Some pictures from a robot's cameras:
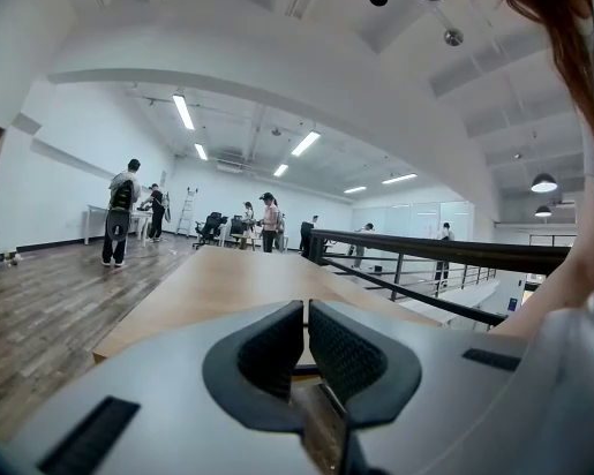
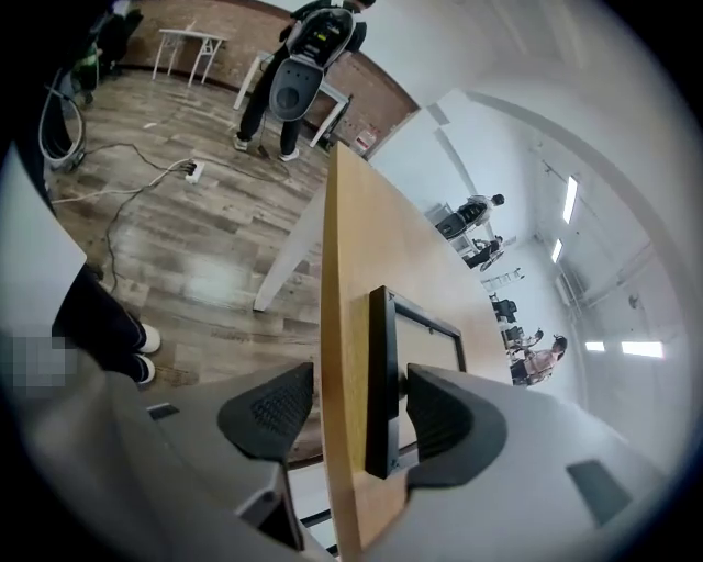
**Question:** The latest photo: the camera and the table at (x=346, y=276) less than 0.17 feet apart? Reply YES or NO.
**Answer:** NO.

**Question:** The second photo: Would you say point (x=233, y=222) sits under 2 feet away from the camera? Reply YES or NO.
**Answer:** NO.

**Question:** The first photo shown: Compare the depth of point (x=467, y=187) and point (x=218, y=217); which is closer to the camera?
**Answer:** Point (x=467, y=187).

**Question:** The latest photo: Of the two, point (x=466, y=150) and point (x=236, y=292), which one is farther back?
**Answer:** Point (x=466, y=150).

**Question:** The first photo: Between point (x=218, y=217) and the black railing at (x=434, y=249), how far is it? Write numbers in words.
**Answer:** Sixteen feet.

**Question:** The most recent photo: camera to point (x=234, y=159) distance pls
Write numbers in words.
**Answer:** Three feet.

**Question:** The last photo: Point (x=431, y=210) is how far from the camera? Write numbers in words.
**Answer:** Twelve feet.

